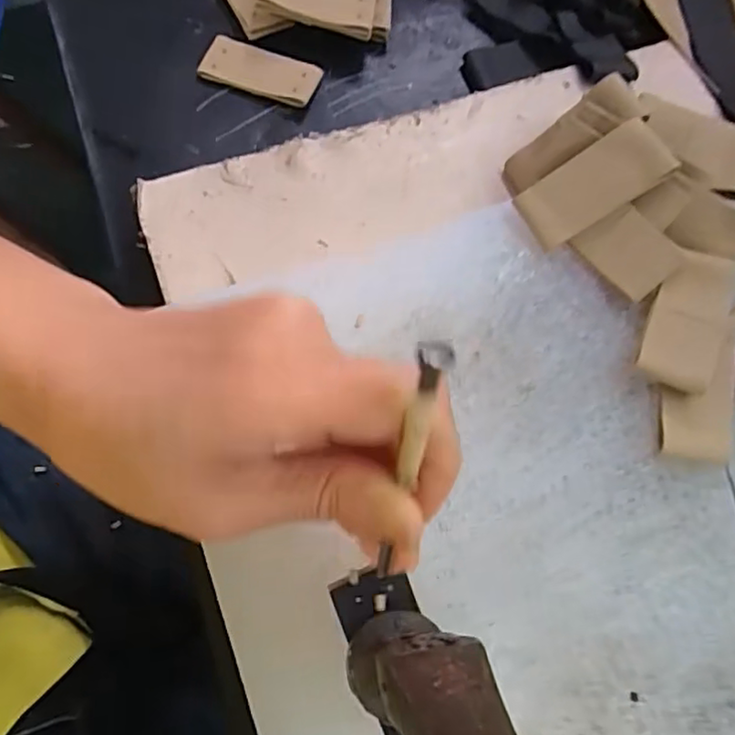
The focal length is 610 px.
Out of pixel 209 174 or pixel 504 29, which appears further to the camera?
pixel 504 29

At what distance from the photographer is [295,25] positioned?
0.338 meters

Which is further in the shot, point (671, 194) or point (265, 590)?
point (671, 194)

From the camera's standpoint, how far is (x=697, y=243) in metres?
0.254

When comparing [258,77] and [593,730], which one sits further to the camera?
[258,77]

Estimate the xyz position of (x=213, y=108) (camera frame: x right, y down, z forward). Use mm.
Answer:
(-82, -138, 326)

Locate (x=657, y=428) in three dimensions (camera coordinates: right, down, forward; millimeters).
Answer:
(114, 24, 241)

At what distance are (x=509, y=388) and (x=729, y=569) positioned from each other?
104 mm

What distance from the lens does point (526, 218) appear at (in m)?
0.263

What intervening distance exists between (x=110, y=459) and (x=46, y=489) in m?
0.211

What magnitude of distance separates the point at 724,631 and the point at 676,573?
2.5 centimetres

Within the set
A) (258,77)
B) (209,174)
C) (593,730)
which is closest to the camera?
(593,730)

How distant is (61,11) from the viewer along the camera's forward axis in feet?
1.161

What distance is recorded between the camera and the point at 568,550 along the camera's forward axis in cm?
22.6

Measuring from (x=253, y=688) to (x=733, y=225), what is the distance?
0.258m

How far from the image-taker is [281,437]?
14.5 cm

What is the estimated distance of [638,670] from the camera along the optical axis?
21.4 cm

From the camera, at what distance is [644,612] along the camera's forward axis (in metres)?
0.221

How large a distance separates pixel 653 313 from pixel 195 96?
254 mm

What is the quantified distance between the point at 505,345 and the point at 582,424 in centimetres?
4.3

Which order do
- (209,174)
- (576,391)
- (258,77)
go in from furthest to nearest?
(258,77), (209,174), (576,391)

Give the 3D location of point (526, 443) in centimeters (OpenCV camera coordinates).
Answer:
(6.2, 3.0, 23.7)

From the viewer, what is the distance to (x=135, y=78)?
329mm
